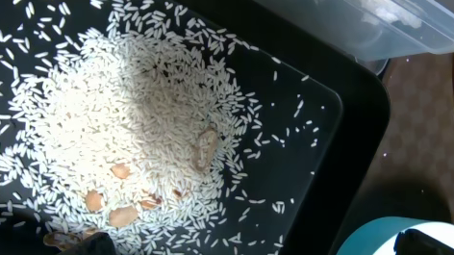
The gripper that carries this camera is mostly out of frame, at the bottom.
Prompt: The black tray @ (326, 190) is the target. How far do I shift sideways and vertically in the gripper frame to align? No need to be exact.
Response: The gripper should go 5cm to the right and 6cm down.

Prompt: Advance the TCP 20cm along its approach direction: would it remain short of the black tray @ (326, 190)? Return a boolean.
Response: false

